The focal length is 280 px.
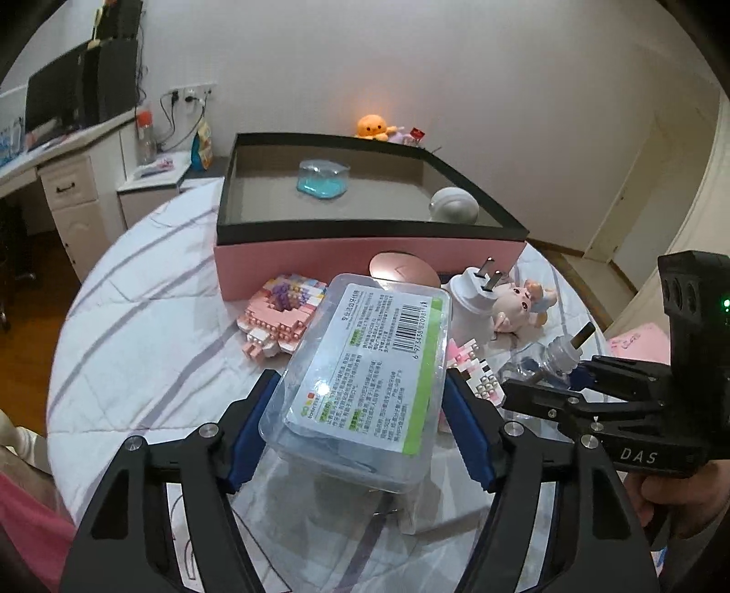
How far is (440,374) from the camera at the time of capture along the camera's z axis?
9.8cm

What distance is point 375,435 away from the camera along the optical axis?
0.08 metres

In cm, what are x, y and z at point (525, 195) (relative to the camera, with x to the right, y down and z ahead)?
(123.7, -77.6, 171.7)

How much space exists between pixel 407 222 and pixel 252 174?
0.24 metres

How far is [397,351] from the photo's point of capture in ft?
0.34

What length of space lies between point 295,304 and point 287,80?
4.329 ft

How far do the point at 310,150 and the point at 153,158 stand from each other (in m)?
1.17

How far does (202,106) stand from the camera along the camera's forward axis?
2.992 feet

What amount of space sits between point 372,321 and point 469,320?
3.54 inches

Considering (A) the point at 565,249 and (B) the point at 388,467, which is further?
(A) the point at 565,249

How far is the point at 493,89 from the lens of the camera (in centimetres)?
112.0

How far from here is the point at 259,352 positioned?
0.15 meters

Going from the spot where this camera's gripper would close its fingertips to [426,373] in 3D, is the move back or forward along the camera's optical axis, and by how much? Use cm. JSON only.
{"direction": "back", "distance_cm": 3.3}

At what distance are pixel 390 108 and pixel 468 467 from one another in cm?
150.1

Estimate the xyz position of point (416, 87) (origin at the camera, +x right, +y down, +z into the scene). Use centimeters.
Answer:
(29.3, -106.9, 109.6)

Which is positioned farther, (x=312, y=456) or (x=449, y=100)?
(x=449, y=100)

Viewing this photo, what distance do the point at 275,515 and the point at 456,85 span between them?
168.2 centimetres

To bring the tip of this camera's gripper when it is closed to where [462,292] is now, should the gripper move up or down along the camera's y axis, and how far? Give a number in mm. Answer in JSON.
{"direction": "up", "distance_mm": 40}

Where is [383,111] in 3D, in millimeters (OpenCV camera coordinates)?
(125, -943, 1180)

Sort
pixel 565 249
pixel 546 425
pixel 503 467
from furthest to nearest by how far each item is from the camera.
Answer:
pixel 565 249 → pixel 546 425 → pixel 503 467

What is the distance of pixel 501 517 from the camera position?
42 mm

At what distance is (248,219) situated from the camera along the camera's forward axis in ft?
0.81

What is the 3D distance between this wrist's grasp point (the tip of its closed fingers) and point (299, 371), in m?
0.04

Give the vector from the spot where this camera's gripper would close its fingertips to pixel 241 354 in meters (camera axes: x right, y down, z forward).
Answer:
(-0.069, -0.003, 0.025)

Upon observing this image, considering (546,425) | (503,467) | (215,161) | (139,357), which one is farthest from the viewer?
(215,161)

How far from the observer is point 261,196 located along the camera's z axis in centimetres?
28.2
